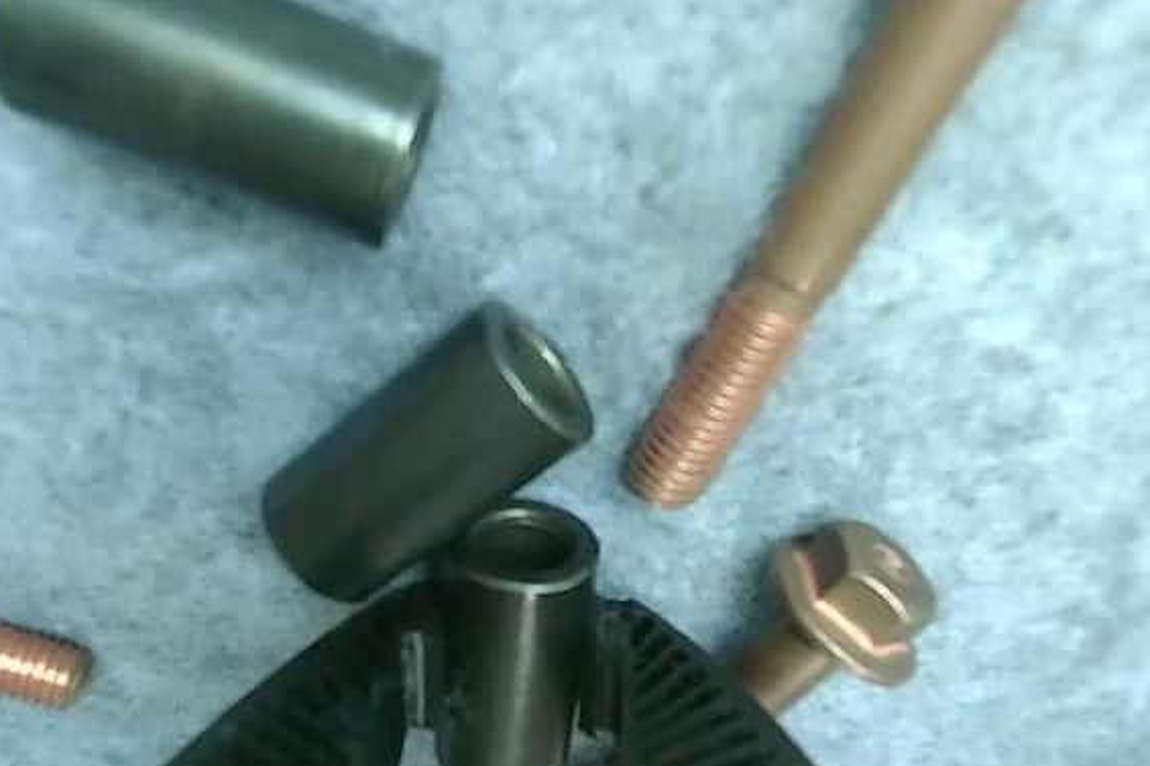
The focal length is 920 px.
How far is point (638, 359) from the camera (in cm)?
10.2
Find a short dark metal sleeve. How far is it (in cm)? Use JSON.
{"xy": [487, 408], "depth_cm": 9.0}
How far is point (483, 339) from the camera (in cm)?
8.9
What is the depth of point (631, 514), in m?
0.112
